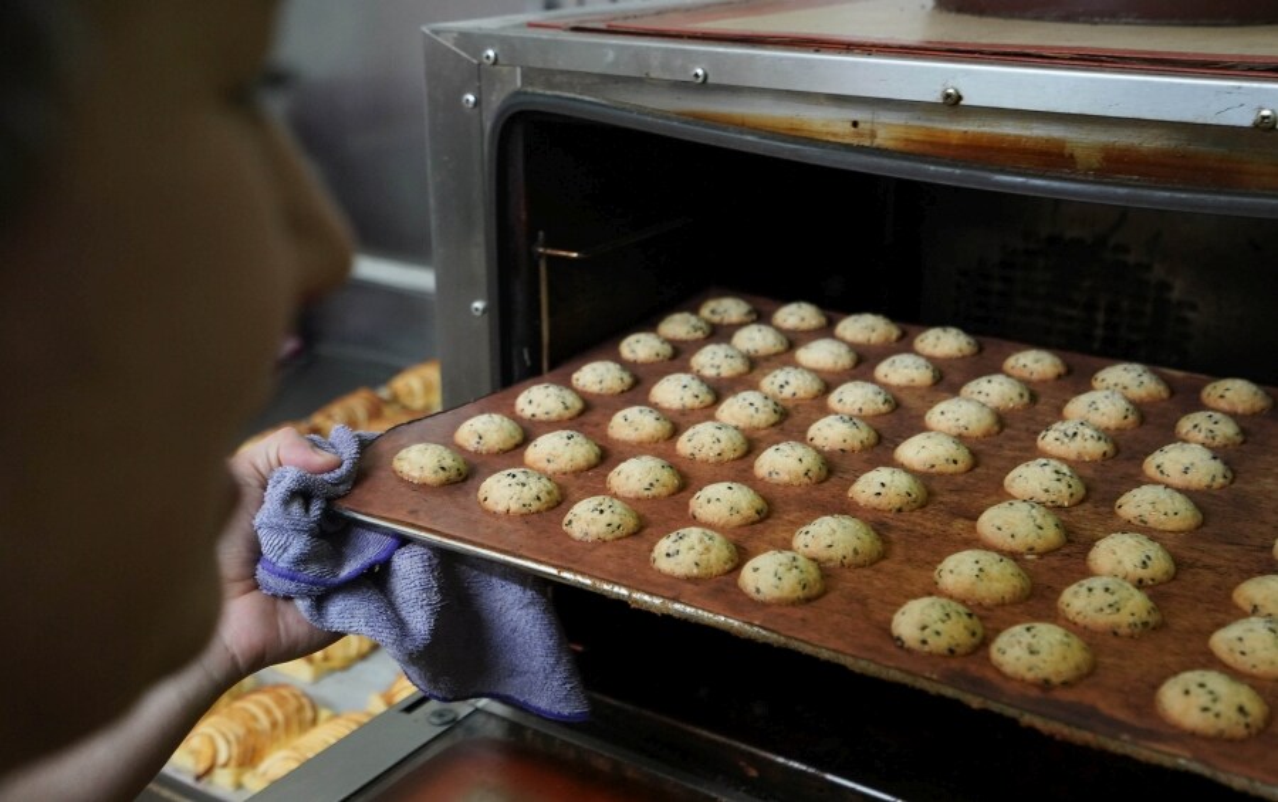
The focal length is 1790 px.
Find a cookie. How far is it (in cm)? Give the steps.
Pixel: (1211, 704)
Edges: (1156, 693), (1268, 717)
Apparent size = sqrt((1268 - 1156)^2 + (717 - 693)^2) = 115 px
Physical size: about 4.4 cm
Distance = focal length * physical size / apparent size = 1790 * 4.4 / 115 = 68.5 cm
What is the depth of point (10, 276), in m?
0.36
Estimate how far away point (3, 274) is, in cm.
36.1
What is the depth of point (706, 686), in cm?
92.0
